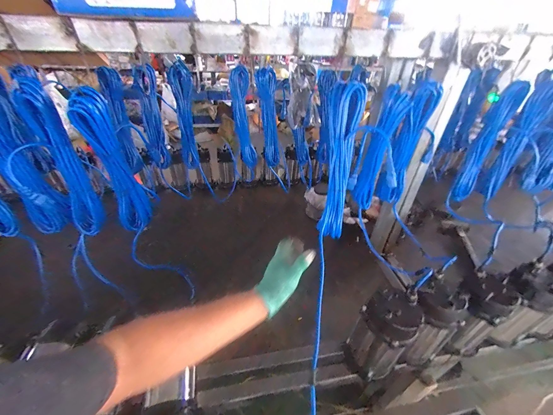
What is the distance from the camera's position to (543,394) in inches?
49.88

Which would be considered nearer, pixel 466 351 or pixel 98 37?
pixel 98 37

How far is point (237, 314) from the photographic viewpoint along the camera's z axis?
43.3 centimetres

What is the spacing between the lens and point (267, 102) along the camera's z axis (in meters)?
0.898

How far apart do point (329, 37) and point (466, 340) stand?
87.2cm

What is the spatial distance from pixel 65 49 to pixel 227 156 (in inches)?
34.23

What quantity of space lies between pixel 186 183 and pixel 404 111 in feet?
3.667

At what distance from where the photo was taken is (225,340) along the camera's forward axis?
0.422 meters

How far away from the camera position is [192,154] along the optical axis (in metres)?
0.947

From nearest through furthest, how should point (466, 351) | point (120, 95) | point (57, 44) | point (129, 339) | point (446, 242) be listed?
1. point (129, 339)
2. point (57, 44)
3. point (466, 351)
4. point (120, 95)
5. point (446, 242)

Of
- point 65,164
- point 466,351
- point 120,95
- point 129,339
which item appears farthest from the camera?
point 120,95

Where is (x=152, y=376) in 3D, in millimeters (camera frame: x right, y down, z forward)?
(-189, 256, 362)

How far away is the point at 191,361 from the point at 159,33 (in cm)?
61.3

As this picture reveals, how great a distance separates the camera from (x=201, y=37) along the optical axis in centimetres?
49.5

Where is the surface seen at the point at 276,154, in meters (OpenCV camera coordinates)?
(0.001, -0.215, 0.968)

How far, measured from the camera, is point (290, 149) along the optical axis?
4.404 ft

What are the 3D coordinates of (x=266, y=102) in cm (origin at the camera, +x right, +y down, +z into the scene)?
(-3.9, -39.7, 89.7)

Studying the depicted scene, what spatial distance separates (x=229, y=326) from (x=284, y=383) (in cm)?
35.9

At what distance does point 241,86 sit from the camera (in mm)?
852

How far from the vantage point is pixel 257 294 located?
44.8 cm

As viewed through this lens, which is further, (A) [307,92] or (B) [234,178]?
(B) [234,178]

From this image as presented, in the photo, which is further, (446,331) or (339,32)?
(446,331)

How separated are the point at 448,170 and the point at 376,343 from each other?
0.932 metres
